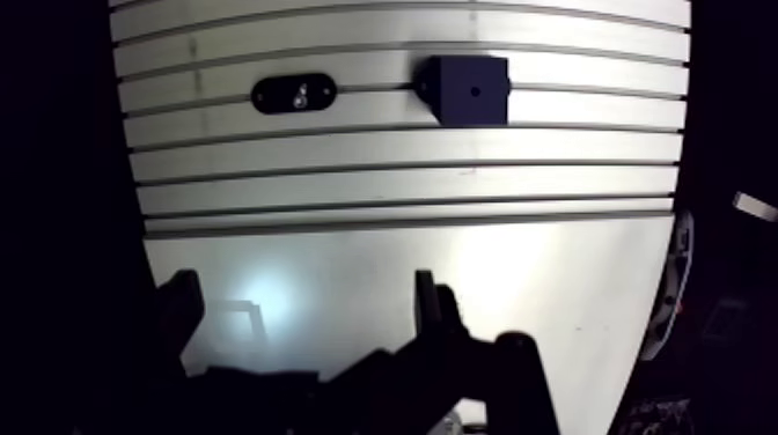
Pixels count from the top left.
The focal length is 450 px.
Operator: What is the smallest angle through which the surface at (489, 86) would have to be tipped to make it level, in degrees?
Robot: Roughly 2°
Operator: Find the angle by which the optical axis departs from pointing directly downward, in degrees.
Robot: Roughly 20°
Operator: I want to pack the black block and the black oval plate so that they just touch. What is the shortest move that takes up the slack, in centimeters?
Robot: Roughly 9.2 cm
